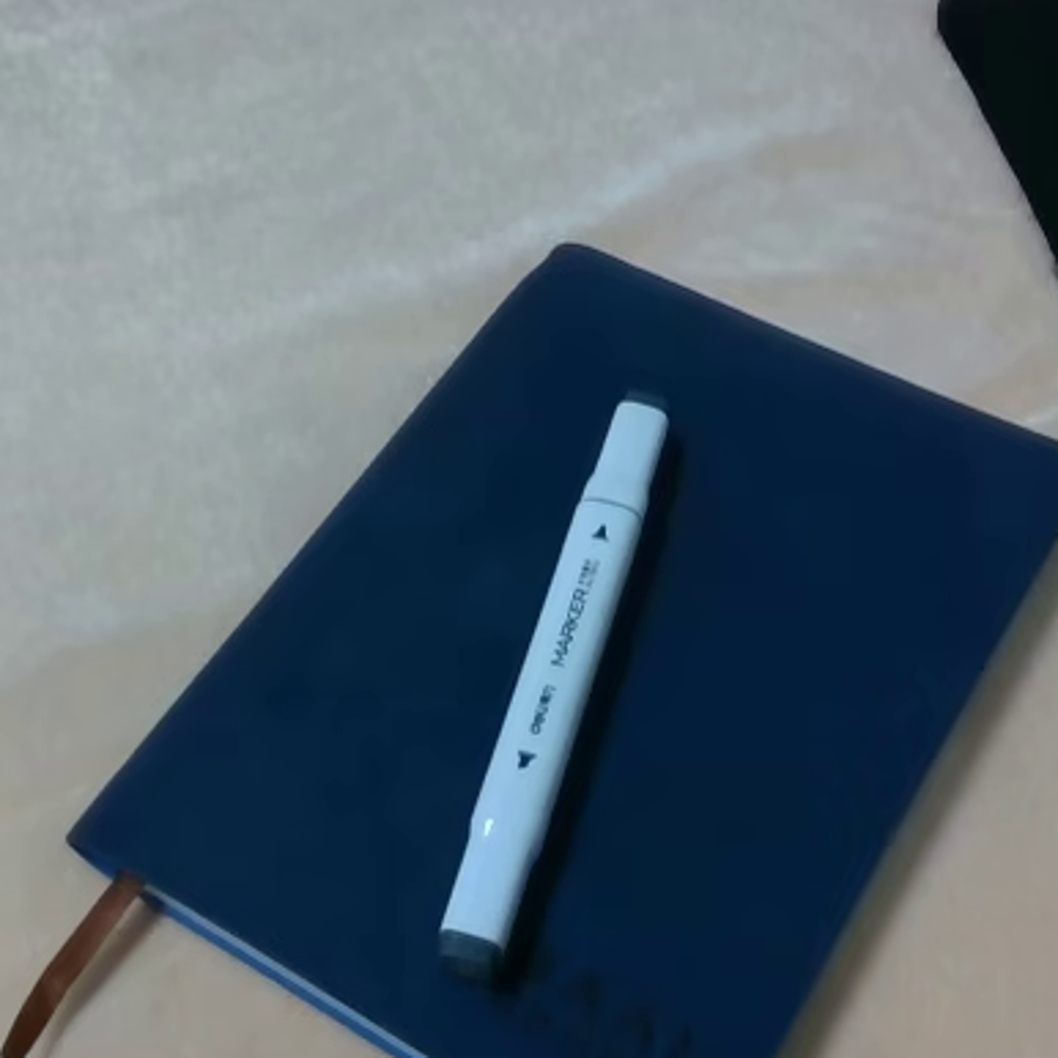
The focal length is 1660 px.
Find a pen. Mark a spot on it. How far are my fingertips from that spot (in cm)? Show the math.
Where the fingertips would meet: pixel (518, 1042), depth ≈ 12.4 cm
Pen: pixel (557, 678), depth ≈ 36.1 cm
Forward = object depth - fingertip depth = 36.1 - 12.4 = 23.7 cm
Right of the fingertips ≈ 1.5 cm
Down from the fingertips ≈ -2.1 cm
Distance = √(forward² + right² + down²) = √(23.7² + 1.5² + (-2.1)²) = 23.8 cm
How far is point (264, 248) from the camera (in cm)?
45.8
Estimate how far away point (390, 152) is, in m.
0.477
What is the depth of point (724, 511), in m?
0.400
